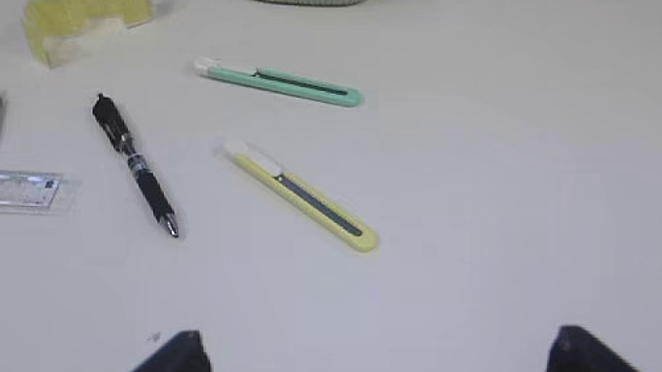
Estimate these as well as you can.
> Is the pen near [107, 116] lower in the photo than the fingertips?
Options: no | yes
no
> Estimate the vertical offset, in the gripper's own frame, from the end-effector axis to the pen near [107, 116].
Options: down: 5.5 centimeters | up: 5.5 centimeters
down: 5.5 centimeters
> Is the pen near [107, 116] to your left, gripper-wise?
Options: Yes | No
Yes
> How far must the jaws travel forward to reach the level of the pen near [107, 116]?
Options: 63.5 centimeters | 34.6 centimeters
34.6 centimeters
